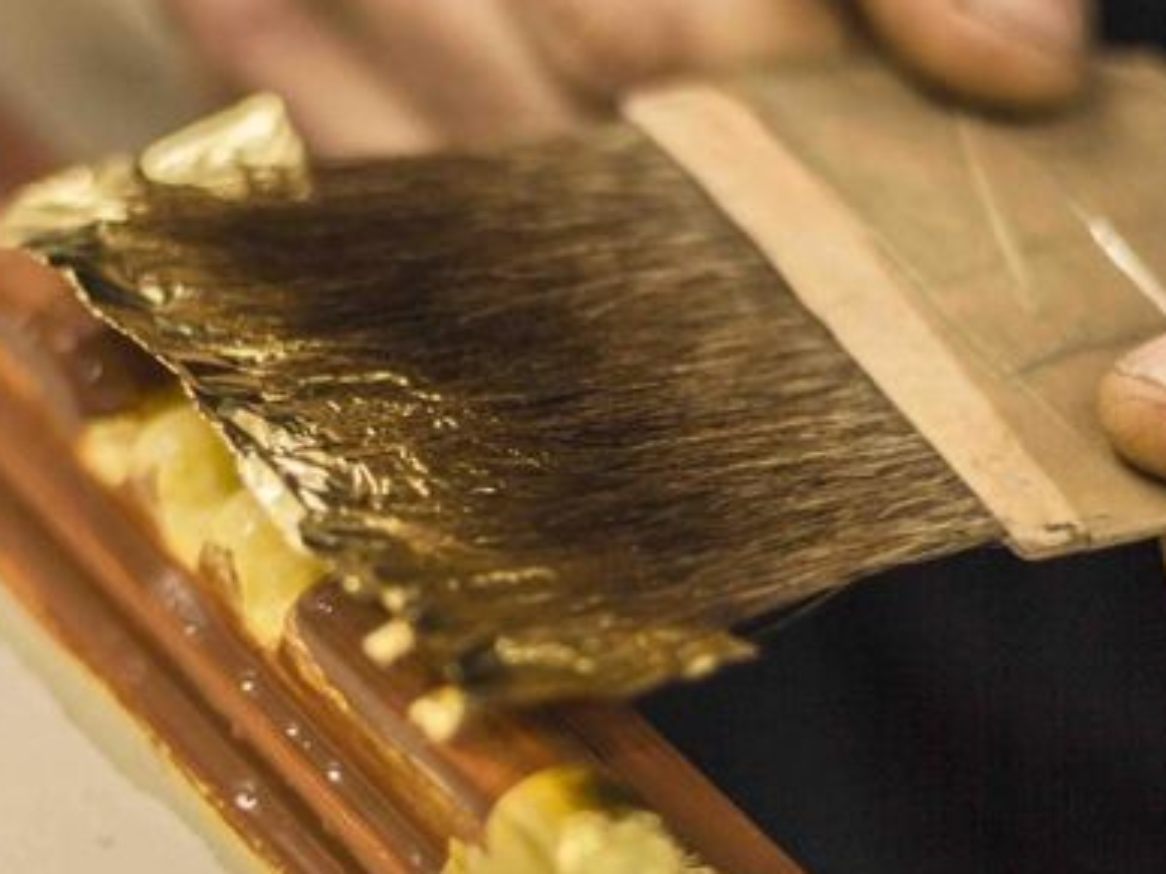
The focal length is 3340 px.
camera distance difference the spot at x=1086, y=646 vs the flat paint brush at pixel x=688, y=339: 6.1 centimetres
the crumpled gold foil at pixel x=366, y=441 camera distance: 24.1 centimetres
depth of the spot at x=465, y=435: 24.5 centimetres
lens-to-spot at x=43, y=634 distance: 24.9 centimetres
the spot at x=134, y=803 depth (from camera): 23.9 centimetres
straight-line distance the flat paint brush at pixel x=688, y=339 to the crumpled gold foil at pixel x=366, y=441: 3.0 centimetres
